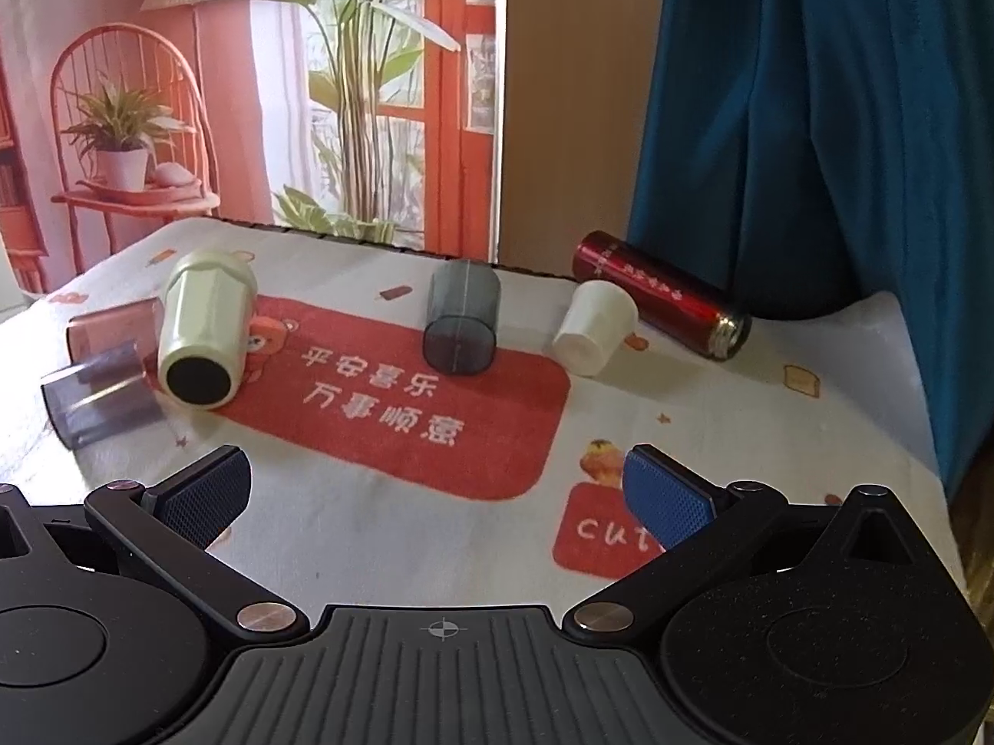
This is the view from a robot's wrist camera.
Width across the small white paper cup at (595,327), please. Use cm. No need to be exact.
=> 6
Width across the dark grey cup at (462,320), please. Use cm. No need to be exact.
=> 6
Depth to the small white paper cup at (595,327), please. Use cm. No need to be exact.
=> 47
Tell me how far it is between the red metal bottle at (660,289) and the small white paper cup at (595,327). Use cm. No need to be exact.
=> 10
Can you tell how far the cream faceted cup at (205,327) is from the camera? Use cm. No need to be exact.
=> 43
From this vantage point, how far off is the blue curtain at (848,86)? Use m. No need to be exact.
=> 0.34
